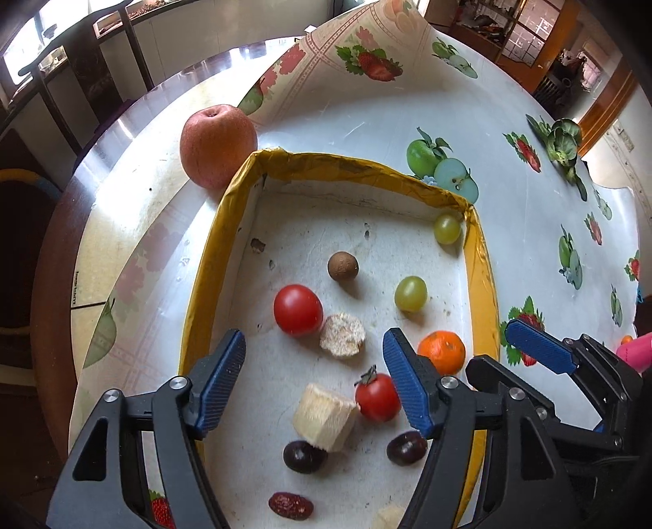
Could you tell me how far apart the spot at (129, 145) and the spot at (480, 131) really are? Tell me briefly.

approx 48.8cm

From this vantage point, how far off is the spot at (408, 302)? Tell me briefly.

Maybe 16.5cm.

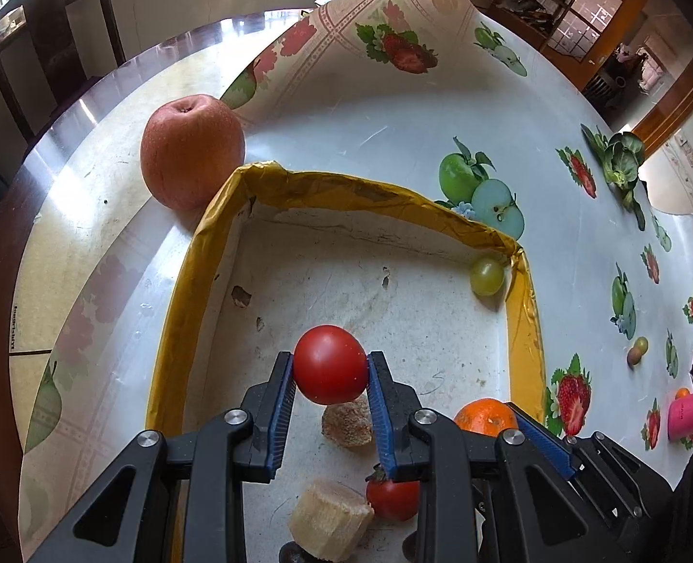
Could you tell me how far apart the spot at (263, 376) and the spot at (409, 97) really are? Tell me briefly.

approx 25.3cm

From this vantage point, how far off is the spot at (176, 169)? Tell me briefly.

Maybe 13.3cm.

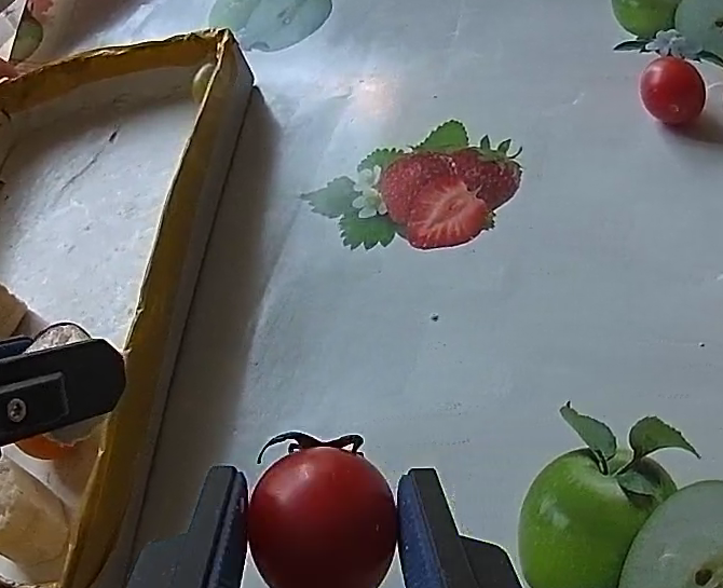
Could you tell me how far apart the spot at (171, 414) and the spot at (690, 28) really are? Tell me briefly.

approx 30.6cm

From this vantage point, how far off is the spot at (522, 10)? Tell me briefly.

Maybe 32.5cm.

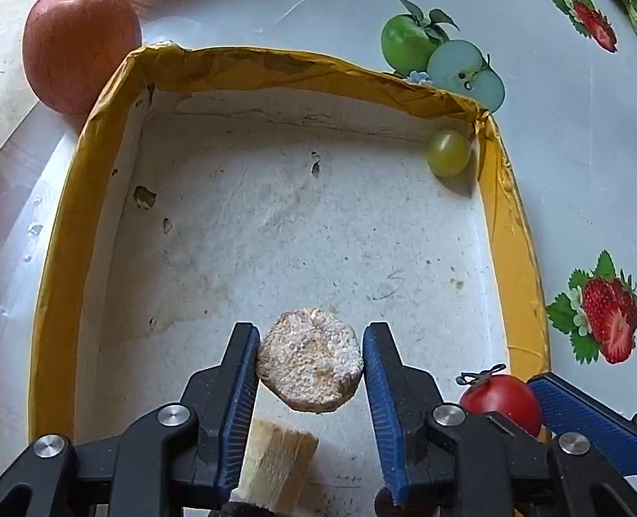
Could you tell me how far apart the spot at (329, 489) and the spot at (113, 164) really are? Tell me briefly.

approx 16.5cm

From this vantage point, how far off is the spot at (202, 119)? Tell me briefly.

Maybe 20.1cm.

